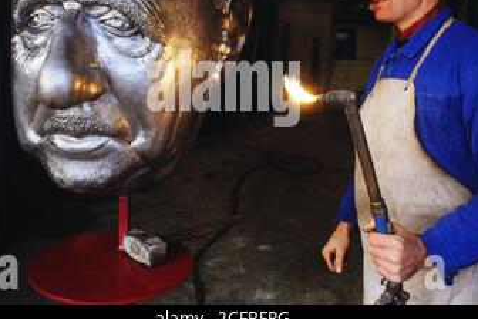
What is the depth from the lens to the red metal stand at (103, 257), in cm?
107.8
